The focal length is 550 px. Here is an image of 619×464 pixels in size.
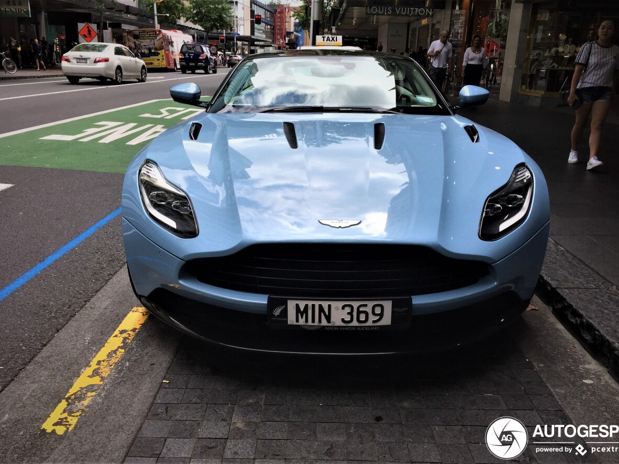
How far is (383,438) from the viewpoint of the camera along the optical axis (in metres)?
2.03

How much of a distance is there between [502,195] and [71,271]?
8.83ft

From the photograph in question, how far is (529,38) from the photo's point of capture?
15746 mm

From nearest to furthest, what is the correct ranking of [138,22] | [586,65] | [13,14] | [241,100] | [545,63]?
[241,100] < [586,65] < [545,63] < [13,14] < [138,22]

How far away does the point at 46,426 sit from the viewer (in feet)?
6.85

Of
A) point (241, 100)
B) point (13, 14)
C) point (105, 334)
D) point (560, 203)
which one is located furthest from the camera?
point (13, 14)

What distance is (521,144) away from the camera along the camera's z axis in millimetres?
8178

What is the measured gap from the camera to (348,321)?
2.09 m

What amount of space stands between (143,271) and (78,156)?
552 cm

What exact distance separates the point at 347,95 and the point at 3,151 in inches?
224

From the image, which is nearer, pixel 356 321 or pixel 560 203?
pixel 356 321

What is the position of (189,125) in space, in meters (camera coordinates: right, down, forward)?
(-0.70, -0.62, 3.19)

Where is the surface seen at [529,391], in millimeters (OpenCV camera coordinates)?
(946, 684, 2344)

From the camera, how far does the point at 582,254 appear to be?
3.68 meters

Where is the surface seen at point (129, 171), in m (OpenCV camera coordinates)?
(-0.87, -0.29, 2.65)

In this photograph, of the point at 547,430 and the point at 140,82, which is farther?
the point at 140,82

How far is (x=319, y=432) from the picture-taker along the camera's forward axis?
2068 millimetres

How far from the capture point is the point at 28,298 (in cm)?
315

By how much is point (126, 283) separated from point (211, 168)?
4.26 feet

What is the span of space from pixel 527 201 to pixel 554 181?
3870 mm

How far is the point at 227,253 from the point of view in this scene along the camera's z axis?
2.09 metres

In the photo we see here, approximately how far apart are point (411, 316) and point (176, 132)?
1.73 metres

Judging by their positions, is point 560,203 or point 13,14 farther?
point 13,14
